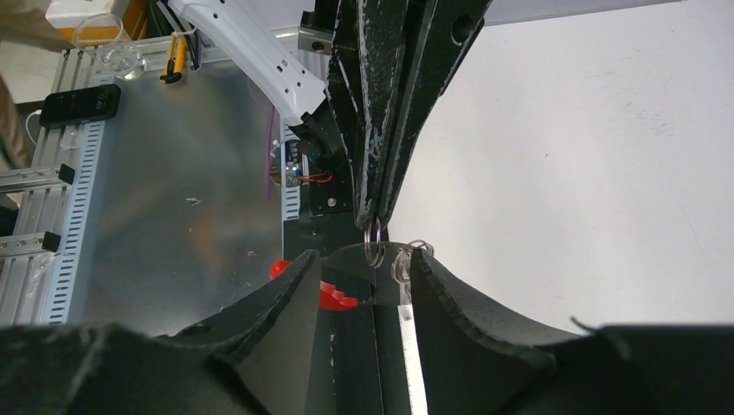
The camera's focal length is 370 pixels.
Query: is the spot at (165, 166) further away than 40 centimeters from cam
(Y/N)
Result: Y
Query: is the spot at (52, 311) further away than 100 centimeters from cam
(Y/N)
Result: N
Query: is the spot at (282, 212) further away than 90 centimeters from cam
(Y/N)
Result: N
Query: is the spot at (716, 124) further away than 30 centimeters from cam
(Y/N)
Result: Y
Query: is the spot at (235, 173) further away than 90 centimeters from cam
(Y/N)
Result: N
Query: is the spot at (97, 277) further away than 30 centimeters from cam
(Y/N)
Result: Y
